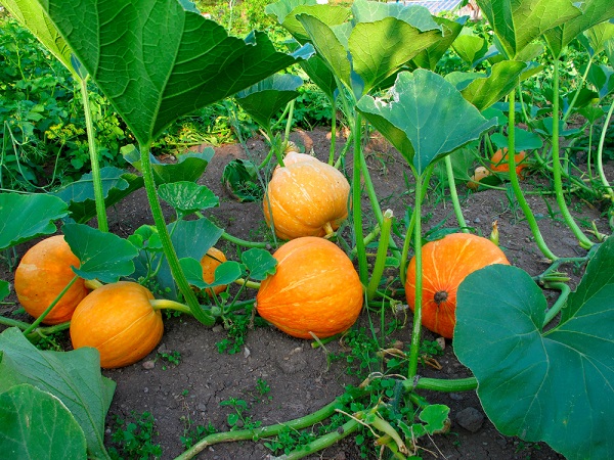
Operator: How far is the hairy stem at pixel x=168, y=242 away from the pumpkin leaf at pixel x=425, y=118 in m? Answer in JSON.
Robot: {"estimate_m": 0.50}
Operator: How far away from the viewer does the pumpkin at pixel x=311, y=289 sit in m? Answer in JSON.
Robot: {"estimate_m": 1.59}
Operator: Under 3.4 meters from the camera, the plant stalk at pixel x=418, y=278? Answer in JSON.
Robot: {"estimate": true}
